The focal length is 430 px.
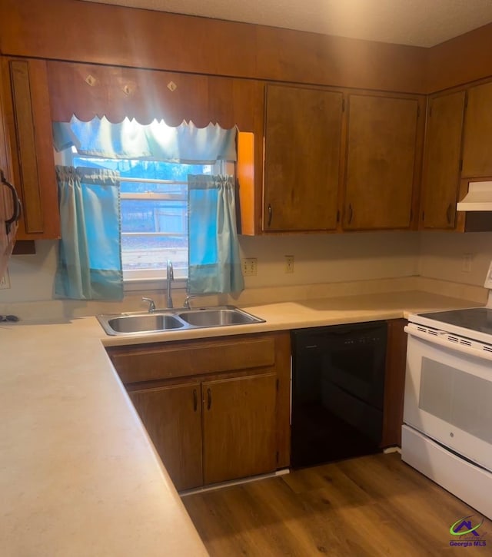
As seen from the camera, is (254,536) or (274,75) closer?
(254,536)

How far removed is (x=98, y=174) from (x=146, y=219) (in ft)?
1.26

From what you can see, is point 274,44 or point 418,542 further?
point 274,44

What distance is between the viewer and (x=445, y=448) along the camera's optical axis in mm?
2289

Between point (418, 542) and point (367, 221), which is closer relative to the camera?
point (418, 542)

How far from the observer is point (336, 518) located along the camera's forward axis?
2.10 metres

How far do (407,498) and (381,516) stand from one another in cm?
22

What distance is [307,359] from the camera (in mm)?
2340

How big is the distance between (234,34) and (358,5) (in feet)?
2.07

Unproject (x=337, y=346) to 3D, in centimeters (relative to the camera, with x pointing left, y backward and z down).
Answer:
(-51, -240, 38)

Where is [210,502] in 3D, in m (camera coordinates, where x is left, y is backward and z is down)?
(0.18, -2.23, 1.15)

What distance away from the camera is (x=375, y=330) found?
2.47m

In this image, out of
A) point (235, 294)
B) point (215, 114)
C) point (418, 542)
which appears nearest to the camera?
point (418, 542)

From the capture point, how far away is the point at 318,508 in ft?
7.14

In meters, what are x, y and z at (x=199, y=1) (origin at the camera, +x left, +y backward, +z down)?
(0.22, -2.03, -1.30)

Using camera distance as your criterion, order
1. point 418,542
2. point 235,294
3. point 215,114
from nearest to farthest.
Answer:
point 418,542 → point 215,114 → point 235,294

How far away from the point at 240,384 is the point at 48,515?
1530mm

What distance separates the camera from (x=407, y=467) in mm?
2531

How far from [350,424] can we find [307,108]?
1828mm

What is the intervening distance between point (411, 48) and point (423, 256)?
1.41 m

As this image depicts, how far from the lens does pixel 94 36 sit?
6.69 ft

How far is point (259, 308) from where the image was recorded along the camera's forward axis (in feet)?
8.75

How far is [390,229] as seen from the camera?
9.09ft
